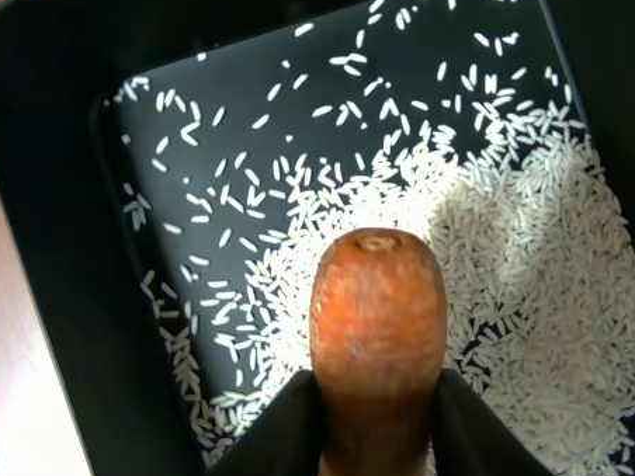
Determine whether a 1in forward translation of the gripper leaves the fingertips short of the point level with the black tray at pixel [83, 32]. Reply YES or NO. YES
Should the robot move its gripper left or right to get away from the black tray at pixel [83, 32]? right
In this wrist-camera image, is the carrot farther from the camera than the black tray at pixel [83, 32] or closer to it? closer
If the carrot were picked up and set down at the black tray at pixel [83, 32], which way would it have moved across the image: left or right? left
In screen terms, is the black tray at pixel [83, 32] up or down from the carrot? up
